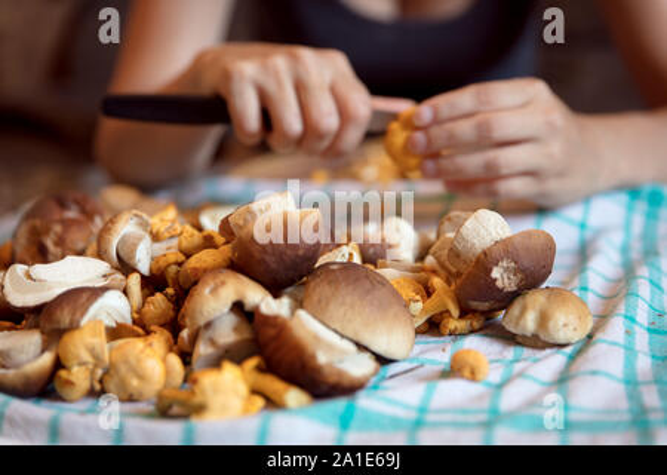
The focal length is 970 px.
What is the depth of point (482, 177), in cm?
64.0
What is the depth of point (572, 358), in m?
0.47
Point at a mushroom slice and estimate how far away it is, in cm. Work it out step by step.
Position in the image: (309, 351)
Opposite edges: (255, 315), (363, 385)
Apparent size = sqrt((363 - 255)^2 + (385 - 315)^2) = 129 px
Physical size ≈ 5.8 cm
Depth = focal length * physical size / apparent size = 970 * 5.8 / 129 = 43.6 cm
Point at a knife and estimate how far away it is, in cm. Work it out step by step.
Position in the image: (217, 109)
Opposite edges: (101, 109), (409, 106)
Apparent size = sqrt((409 - 101)^2 + (109 - 106)^2) = 308 px
Physical size ≈ 20.4 cm
Depth = focal length * physical size / apparent size = 970 * 20.4 / 308 = 64.2 cm
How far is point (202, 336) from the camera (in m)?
0.45
